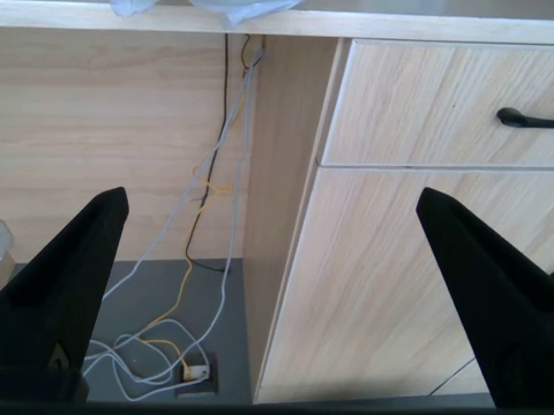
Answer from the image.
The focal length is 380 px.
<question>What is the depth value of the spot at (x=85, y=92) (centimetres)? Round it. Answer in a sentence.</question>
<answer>The spot at (x=85, y=92) is at a depth of 80cm.</answer>
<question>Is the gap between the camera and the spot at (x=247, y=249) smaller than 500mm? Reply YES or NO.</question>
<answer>NO</answer>
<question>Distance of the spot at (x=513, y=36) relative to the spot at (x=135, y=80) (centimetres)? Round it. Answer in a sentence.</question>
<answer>The distance from the spot at (x=135, y=80) to the spot at (x=513, y=36) is 69cm.</answer>
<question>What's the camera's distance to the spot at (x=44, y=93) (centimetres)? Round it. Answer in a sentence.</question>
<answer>The spot at (x=44, y=93) is at a depth of 79cm.</answer>
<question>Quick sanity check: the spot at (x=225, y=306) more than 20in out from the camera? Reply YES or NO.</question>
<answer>YES</answer>
